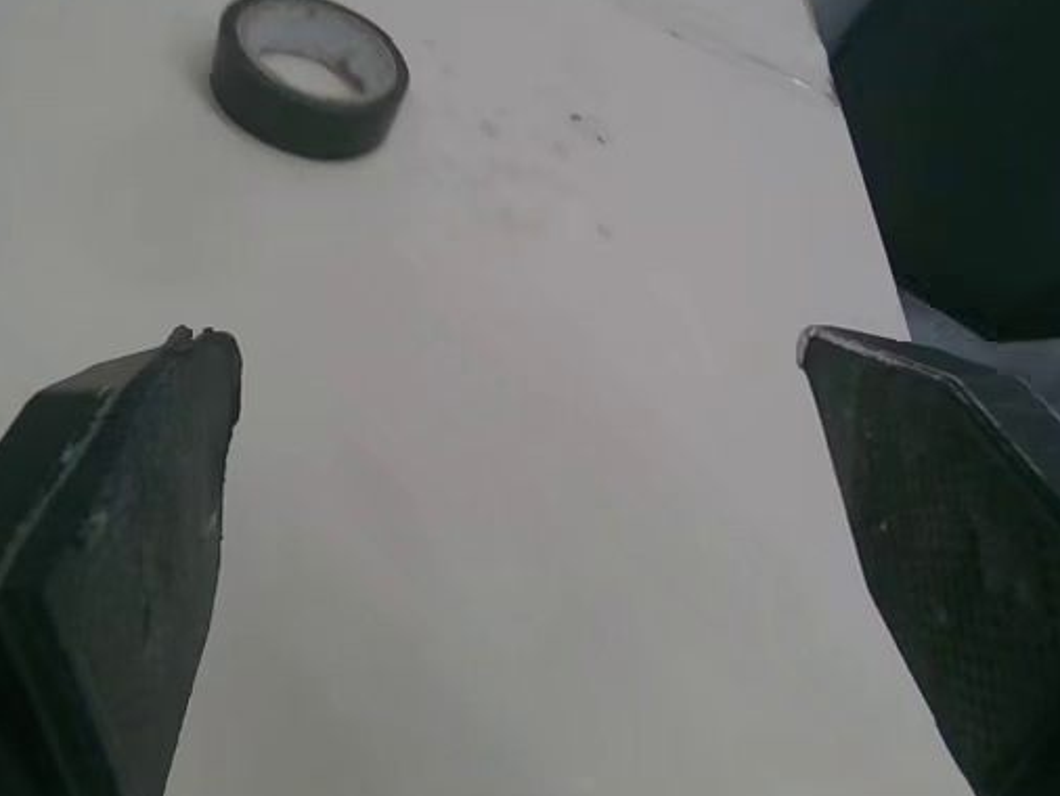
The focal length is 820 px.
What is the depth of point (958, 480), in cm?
6.9
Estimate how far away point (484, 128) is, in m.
0.274
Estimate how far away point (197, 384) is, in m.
0.087
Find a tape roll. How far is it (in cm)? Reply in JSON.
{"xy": [311, 45], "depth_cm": 24.2}
